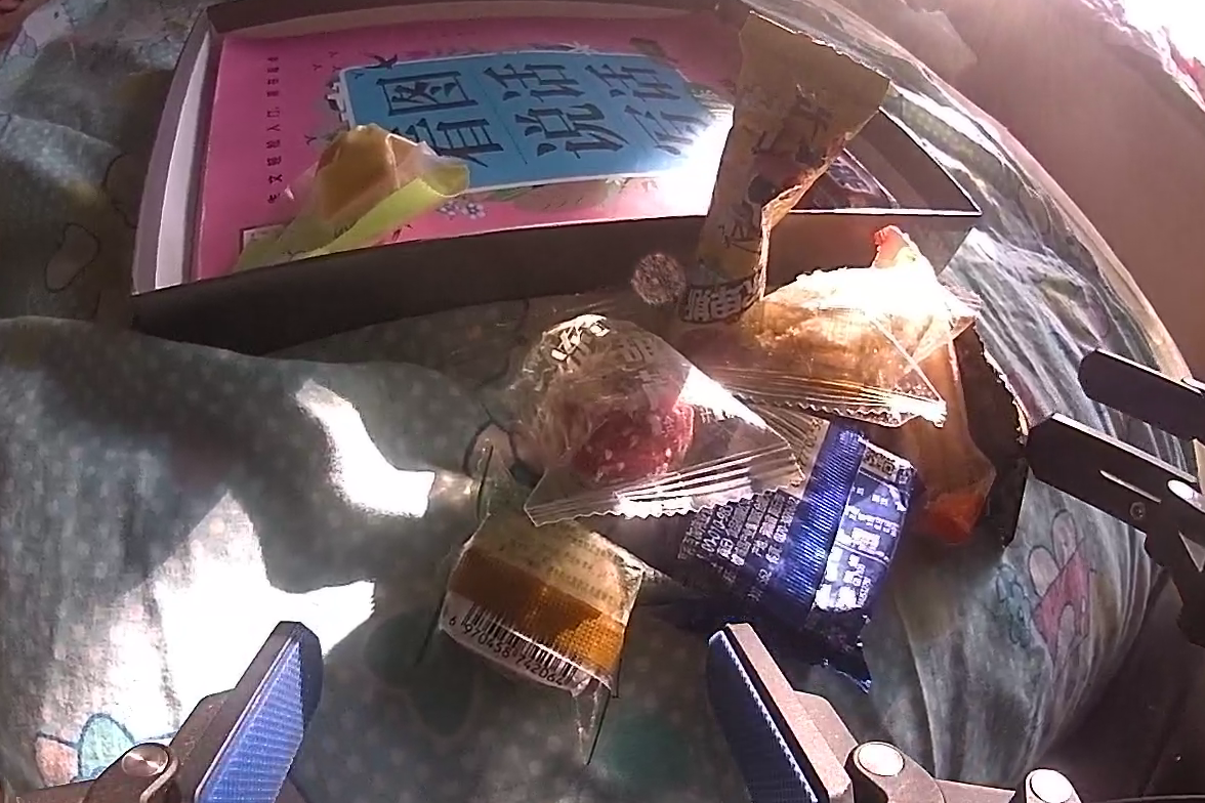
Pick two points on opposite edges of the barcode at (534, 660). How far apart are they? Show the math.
Actual size ≈ 3.0 cm
Endpoints: (448, 610), (582, 688)
Size in pixels = √((582 - 448)² + (688 - 610)²) = 155 px
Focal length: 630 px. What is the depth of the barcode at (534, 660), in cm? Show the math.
Depth = focal length · actual size / size in pixels = 630 · 3.0 / 155 = 12.2 cm
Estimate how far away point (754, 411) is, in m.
0.142
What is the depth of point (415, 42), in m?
0.262
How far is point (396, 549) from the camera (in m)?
0.138
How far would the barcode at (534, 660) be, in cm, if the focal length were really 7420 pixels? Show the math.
Depth = focal length · actual size / size in pixels = 7420 · 3.0 / 155 = 143.6 cm
